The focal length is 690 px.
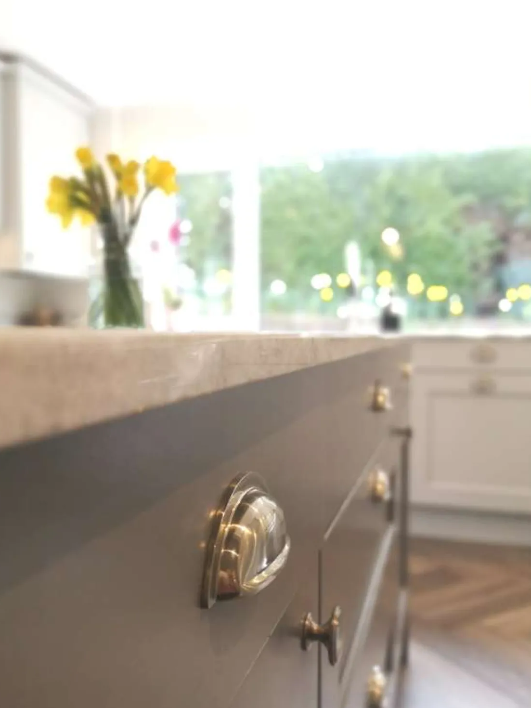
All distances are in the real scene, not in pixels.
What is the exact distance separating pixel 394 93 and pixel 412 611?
2.36 metres

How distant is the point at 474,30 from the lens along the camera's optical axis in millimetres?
2792

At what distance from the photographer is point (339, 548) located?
634 mm

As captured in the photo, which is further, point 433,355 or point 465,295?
point 465,295

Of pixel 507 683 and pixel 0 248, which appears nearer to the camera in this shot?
pixel 507 683

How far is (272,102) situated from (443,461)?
1921mm

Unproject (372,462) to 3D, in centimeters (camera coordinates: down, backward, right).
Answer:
(14, -91, 14)

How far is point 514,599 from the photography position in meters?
2.22

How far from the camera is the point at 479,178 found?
3.42m

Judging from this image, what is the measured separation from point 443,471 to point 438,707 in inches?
52.1

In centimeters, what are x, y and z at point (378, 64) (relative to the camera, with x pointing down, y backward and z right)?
(-132, -318, 52)

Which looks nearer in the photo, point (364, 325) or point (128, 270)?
point (128, 270)

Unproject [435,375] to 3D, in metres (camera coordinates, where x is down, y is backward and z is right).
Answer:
(0.09, -2.84, 0.70)

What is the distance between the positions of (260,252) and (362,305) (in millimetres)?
614

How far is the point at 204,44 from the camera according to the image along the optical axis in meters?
2.98

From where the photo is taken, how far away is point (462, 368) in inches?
111

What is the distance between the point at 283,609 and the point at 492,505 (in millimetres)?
2564

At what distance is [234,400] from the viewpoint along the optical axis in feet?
1.08

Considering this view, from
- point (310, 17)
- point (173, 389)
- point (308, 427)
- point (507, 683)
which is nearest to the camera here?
point (173, 389)

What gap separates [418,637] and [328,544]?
1.57m

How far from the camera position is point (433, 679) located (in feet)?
5.66

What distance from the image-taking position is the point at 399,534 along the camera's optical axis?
141cm

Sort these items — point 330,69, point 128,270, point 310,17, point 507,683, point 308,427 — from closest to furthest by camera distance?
point 308,427 → point 128,270 → point 507,683 → point 310,17 → point 330,69
